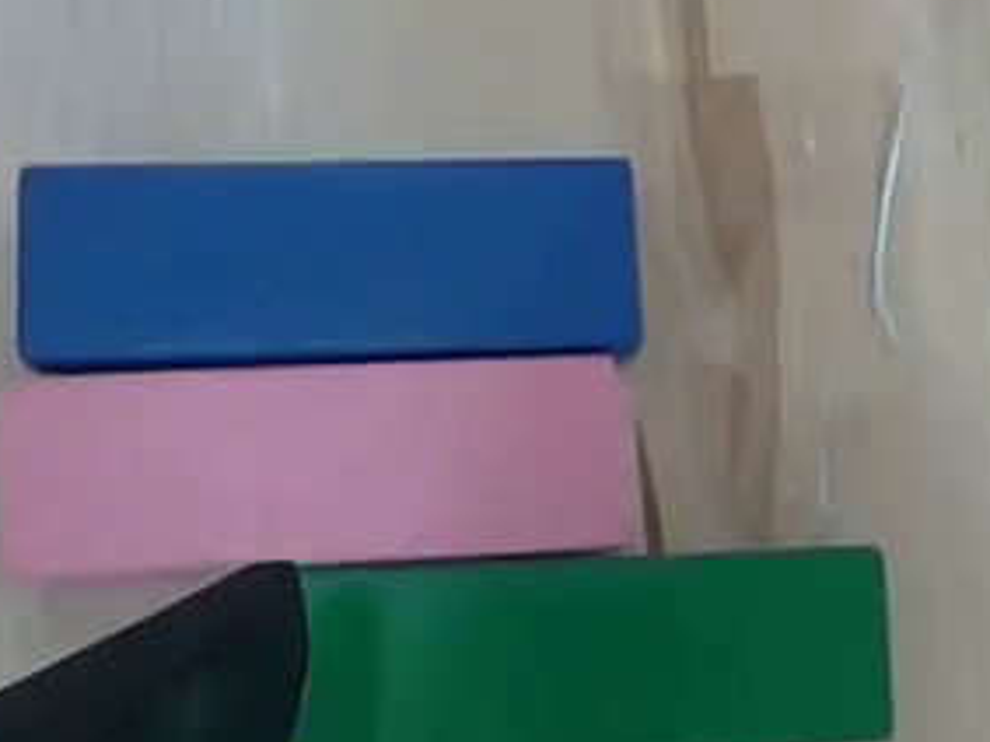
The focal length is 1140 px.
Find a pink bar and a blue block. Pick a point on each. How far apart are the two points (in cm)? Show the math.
Pink bar: pixel (348, 463), depth: about 13.6 cm
Blue block: pixel (201, 264), depth: about 13.6 cm
Difference across the image: about 3.0 cm
Depth difference = 13.6 - 13.6 = 0.0 cm
Straight-line distance = sqrt(difference across the image^2 + depth difference^2) = sqrt(3.0^2 + 0.0^2) = 3.0 cm
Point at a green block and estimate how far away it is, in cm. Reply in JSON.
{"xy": [603, 659], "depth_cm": 13.6}
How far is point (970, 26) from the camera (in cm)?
17.0
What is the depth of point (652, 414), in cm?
15.6
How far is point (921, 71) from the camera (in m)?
0.168
